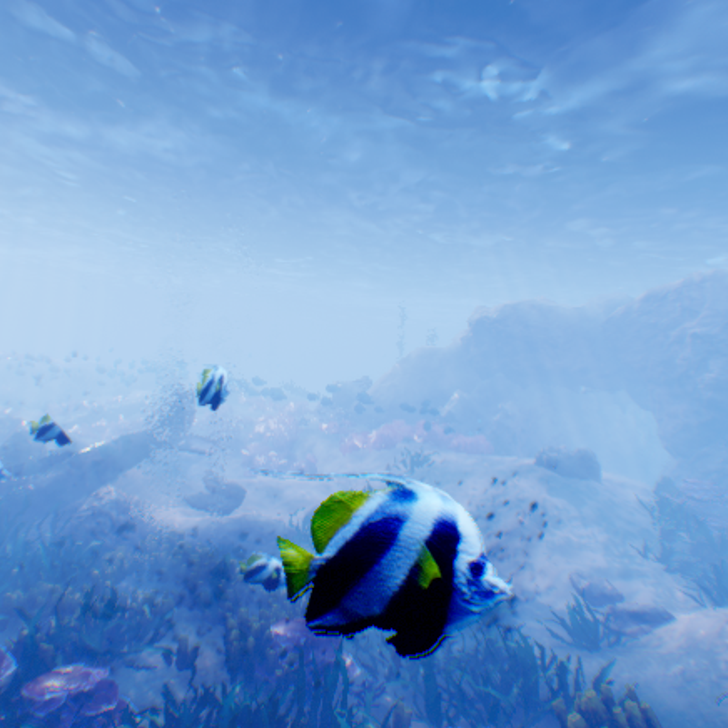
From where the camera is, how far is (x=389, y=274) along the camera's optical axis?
4525cm

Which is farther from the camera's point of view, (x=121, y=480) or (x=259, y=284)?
(x=259, y=284)

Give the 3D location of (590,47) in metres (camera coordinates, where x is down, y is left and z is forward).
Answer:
(-7.21, -5.09, 12.08)

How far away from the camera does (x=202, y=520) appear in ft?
45.1

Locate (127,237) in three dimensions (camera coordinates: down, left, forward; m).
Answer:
(-9.70, 18.16, 38.76)

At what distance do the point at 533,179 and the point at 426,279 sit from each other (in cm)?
2561

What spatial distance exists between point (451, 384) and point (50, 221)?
1164 inches

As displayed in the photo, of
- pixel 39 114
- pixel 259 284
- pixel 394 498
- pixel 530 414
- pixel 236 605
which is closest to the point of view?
pixel 394 498

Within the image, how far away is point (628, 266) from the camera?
113ft

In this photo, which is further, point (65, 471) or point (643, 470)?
point (643, 470)

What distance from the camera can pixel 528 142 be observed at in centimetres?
1734

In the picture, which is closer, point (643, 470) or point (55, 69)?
point (55, 69)

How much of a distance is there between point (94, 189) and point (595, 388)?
88.9ft

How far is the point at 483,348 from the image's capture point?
90.0 feet

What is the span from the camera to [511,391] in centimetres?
2667

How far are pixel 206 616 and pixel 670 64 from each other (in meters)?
15.6

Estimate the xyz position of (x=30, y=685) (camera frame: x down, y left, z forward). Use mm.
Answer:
(3920, 4107, 6547)

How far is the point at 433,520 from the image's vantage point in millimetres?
1493

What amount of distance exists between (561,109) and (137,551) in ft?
52.1

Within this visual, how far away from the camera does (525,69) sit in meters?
13.1

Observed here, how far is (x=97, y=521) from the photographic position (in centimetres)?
1204

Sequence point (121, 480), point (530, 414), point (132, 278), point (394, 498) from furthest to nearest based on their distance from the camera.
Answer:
point (132, 278) > point (530, 414) > point (121, 480) > point (394, 498)

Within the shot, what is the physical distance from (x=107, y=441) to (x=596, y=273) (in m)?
33.0
